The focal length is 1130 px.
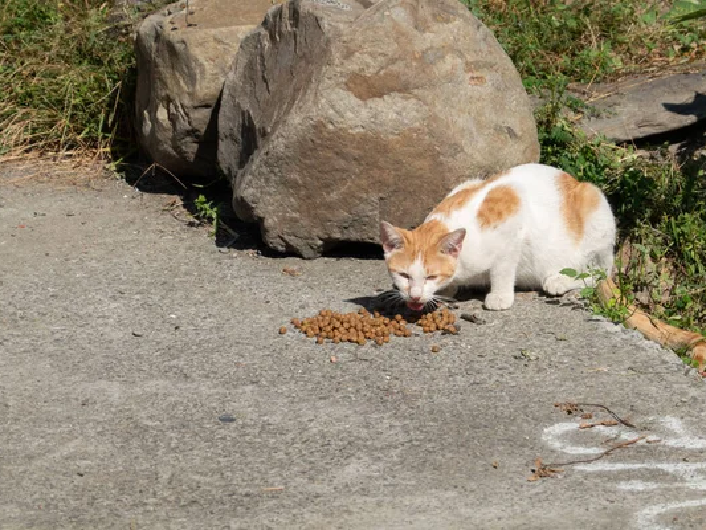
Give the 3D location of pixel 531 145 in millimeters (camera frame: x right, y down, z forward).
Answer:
(1100, -738, 6955)

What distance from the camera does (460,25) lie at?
6.79 m

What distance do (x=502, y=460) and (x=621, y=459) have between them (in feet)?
1.58

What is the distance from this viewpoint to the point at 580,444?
4650mm

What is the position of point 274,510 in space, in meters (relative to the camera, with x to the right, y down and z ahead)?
(-0.29, 0.91, 4.19)

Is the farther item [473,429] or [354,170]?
[354,170]

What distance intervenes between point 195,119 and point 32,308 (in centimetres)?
203

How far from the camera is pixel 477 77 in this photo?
265 inches

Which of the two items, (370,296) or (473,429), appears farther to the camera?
(370,296)

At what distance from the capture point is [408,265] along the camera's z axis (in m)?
5.81

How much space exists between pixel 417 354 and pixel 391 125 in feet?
4.96

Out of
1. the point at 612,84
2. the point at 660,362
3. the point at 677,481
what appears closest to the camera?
the point at 677,481

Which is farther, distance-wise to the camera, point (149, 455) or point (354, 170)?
point (354, 170)

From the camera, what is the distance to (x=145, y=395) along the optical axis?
517 cm

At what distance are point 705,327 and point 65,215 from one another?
4266mm

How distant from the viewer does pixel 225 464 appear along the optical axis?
454 cm

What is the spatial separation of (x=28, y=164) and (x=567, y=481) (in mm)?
5695

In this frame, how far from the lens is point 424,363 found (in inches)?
216

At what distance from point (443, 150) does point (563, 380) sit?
71.5 inches

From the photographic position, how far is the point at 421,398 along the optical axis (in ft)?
16.8

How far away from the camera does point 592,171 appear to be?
7.48 metres

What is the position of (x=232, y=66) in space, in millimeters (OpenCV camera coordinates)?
(-787, -1292, 7367)

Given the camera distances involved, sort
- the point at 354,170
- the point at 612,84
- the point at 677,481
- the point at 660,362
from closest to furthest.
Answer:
1. the point at 677,481
2. the point at 660,362
3. the point at 354,170
4. the point at 612,84
